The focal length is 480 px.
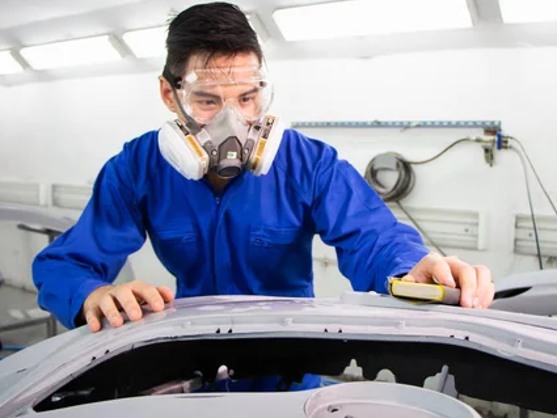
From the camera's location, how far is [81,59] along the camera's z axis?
446 centimetres

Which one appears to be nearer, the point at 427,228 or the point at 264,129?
the point at 264,129

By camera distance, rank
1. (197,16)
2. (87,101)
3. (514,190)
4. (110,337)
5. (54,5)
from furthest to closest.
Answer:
(87,101) → (54,5) → (514,190) → (197,16) → (110,337)

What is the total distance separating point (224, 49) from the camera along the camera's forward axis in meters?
1.45

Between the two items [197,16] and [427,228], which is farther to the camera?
[427,228]

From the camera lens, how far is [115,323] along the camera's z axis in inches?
45.7

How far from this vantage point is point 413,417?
0.78 meters

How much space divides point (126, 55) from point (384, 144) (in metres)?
2.33

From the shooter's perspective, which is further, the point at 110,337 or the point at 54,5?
the point at 54,5

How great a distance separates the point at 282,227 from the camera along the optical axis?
62.5 inches

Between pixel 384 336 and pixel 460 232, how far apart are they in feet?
6.79

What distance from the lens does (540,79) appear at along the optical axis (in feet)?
8.34

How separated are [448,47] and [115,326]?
247 centimetres

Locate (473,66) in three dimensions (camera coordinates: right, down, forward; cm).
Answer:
(116, -85, 273)

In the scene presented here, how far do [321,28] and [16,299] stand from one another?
16.2 feet

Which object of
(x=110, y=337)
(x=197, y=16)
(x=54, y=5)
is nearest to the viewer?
(x=110, y=337)

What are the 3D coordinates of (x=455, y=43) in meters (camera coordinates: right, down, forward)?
(1.05, -0.98, 2.73)

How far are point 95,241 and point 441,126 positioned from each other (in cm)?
212

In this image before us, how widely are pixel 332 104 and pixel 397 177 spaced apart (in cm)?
70

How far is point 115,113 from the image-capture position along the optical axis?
14.9 feet

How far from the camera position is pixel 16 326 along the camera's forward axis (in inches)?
164

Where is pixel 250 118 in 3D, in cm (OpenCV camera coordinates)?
(-9, -30, 157)

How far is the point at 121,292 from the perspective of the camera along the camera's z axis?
120 centimetres
